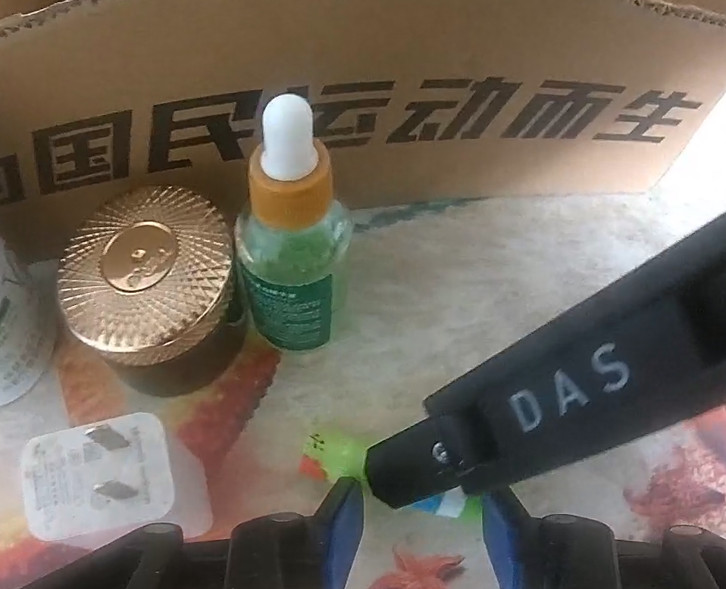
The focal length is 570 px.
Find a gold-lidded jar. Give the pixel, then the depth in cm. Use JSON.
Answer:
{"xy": [148, 285], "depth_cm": 15.9}

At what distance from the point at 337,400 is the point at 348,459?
33mm

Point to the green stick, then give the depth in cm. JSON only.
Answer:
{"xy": [339, 456], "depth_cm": 16.4}

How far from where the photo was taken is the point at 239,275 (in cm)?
17.6

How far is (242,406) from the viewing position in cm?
19.0

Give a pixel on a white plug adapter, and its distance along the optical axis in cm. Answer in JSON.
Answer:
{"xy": [107, 481], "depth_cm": 12.9}

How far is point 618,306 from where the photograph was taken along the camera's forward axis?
6.4 centimetres

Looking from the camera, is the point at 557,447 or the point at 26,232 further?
the point at 26,232

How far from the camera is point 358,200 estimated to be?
0.225m

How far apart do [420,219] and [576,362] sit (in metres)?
0.167

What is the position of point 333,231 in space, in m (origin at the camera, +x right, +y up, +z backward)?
(-0.008, 0.017, -0.152)

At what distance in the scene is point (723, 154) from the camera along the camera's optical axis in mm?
275

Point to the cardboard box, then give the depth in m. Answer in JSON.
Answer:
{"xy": [345, 88], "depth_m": 0.168}

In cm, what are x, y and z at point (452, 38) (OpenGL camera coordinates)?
(2.4, 7.6, -15.4)

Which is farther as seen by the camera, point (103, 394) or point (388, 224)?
point (388, 224)

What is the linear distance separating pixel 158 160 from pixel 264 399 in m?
0.089

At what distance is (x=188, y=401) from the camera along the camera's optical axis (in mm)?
189

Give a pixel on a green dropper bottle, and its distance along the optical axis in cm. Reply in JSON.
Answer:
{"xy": [292, 239], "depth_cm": 14.5}

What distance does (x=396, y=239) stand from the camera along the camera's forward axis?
226 millimetres

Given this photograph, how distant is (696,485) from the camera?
18.3 centimetres

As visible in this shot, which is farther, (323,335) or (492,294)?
(492,294)
